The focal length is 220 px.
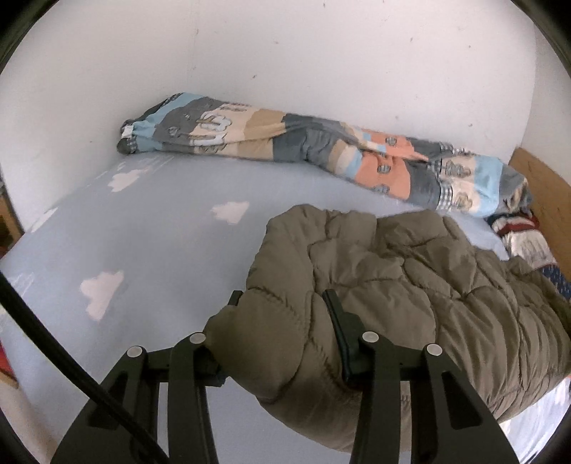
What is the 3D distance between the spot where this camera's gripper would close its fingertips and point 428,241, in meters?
0.176

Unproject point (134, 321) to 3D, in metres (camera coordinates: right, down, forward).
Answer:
(-0.215, 0.119, 0.245)

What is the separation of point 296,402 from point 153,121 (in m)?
0.855

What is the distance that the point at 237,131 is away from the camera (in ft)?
2.027

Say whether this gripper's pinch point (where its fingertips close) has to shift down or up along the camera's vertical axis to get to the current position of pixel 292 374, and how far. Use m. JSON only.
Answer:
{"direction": "down", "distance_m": 0.019}

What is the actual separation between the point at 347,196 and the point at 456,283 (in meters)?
0.442

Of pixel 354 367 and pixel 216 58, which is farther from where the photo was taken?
pixel 216 58

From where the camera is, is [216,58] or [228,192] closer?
[228,192]

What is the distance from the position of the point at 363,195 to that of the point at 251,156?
0.355 m

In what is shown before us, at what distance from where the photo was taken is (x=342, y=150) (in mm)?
592

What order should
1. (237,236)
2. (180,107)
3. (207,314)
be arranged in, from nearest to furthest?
(207,314) → (237,236) → (180,107)

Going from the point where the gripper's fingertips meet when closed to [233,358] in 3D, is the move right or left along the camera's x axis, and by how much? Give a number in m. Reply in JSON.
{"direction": "left", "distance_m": 0.018}

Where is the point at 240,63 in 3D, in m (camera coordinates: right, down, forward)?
(-0.214, -0.868, 0.815)

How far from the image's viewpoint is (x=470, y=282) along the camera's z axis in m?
0.153

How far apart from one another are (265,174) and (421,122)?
869 millimetres

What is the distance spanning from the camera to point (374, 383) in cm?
5.1

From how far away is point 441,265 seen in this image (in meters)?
0.178

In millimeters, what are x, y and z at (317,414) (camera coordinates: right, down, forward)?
(14, 75, 71)

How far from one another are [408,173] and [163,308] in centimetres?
70.3

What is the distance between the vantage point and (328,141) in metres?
0.597

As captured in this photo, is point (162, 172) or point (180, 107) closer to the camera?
point (162, 172)

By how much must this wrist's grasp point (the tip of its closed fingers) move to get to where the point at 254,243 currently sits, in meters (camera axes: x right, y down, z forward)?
(-0.052, -0.026, 0.263)

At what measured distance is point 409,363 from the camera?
0.201 ft

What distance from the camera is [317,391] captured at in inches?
2.85

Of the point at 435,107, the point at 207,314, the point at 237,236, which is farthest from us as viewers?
the point at 435,107

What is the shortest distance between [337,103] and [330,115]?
0.074 meters

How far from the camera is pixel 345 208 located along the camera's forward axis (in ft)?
1.722
